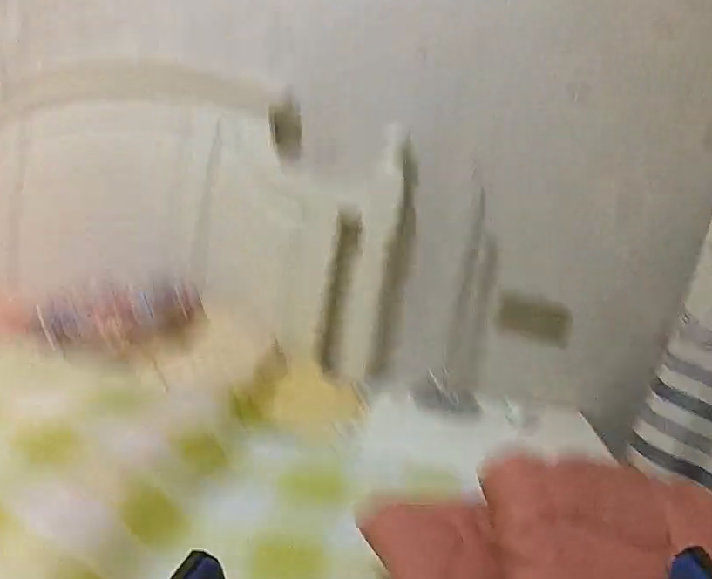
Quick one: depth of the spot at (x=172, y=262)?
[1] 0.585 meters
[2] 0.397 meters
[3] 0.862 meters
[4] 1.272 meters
[4] 1.272 meters

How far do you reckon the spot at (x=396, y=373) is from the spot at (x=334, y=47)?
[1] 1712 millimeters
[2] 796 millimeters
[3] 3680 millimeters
[2] 796 millimeters

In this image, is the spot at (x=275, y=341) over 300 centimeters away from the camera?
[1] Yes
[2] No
[2] No

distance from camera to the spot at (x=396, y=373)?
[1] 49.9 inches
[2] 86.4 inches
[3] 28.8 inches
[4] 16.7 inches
[1] 49.9 inches

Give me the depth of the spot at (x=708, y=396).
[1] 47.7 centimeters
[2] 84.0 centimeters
[2] 84.0 centimeters

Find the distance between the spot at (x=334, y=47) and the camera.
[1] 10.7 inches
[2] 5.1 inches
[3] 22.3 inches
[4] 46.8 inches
[4] 46.8 inches

